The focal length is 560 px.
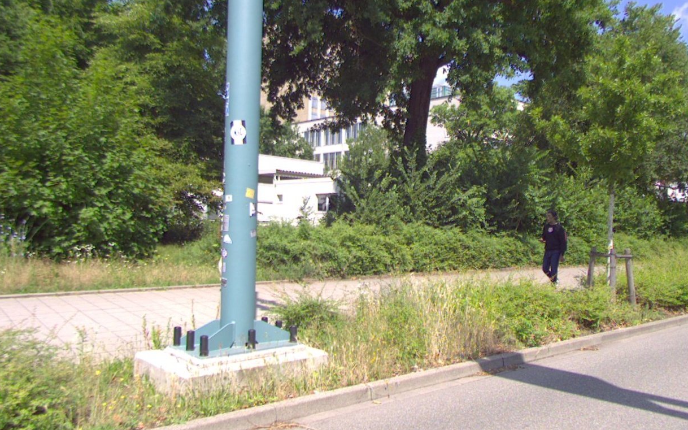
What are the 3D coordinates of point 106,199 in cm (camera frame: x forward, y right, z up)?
(1355, -571, 36)

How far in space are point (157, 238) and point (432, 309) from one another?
9.39 meters

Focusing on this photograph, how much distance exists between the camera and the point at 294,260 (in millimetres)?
12646

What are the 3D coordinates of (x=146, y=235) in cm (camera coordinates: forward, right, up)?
(1357, -477, -49)

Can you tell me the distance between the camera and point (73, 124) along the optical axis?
12.2 m

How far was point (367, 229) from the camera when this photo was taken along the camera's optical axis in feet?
45.8

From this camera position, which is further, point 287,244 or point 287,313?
point 287,244

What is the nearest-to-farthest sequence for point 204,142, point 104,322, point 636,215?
1. point 104,322
2. point 204,142
3. point 636,215

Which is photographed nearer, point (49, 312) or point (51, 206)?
point (49, 312)

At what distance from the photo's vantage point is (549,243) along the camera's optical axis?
39.4 feet

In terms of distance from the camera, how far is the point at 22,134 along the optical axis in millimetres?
12274

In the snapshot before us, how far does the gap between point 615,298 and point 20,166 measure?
1155 cm

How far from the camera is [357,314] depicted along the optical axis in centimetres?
665

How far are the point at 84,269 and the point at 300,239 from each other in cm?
460

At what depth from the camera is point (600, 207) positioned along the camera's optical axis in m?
21.9

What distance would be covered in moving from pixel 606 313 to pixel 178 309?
20.9ft

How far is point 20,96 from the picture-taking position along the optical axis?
39.2 feet

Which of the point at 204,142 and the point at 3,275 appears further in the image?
the point at 204,142

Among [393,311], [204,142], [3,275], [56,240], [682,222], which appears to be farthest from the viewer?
[682,222]

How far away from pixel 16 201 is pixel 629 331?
11300mm

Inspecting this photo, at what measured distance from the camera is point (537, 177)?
20.6 meters

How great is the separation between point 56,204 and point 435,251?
361 inches

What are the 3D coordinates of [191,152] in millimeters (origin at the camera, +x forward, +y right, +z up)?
(20484, -5552, 2192)
